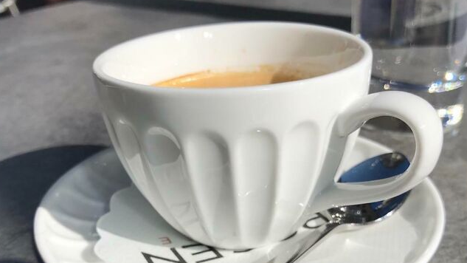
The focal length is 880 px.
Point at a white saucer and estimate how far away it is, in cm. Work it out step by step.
Location: (326, 261)
Edge pixels: (34, 235), (438, 244)
Apparent span = sqrt((438 - 34)**2 + (244 - 235)**2) = 404 px
Physical span ~ 14.3 cm
Distance = focal length * physical span / apparent span = 880 * 14.3 / 404 = 31.1 cm
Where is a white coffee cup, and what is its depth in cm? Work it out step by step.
Location: (249, 128)
Edge pixels: (105, 120), (441, 137)
Apparent span = sqrt((441 - 105)**2 + (137 - 120)**2) = 336 px
Physical span ~ 11.2 cm
Distance = focal length * physical span / apparent span = 880 * 11.2 / 336 = 29.3 cm
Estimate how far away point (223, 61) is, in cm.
35.2
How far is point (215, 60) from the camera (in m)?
0.35
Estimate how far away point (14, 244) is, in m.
0.34
